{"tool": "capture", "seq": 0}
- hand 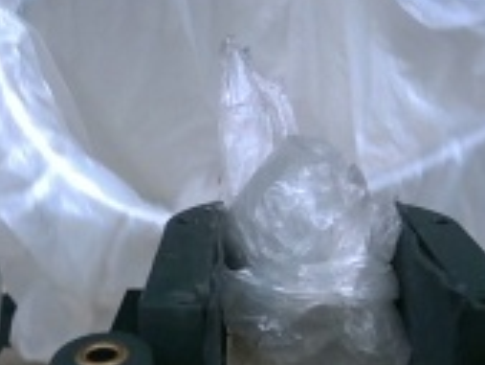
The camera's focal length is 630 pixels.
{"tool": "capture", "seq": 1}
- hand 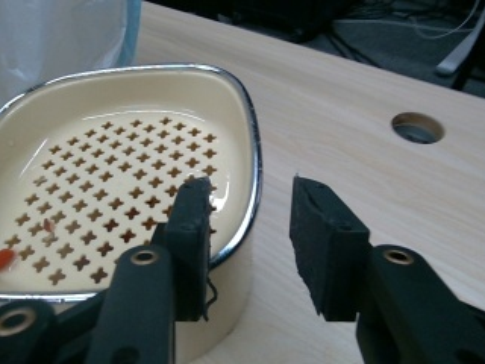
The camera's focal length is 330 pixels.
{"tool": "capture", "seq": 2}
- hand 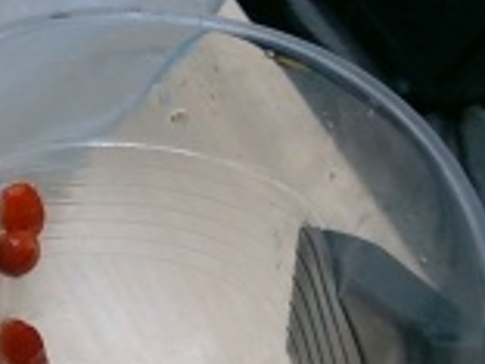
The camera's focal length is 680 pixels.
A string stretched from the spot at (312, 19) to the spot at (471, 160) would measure 0.543 metres.
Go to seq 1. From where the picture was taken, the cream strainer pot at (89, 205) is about 0.160 metres away.
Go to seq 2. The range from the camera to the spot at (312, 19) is 1.936 metres.
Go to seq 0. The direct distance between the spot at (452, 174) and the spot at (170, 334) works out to 0.142 metres.
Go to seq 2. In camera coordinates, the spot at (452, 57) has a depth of 1.780 metres.
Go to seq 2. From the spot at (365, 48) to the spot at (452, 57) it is 0.234 metres.
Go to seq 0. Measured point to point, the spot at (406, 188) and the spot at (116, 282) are 0.092 metres apart.
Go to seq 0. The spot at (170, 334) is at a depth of 0.072 metres.
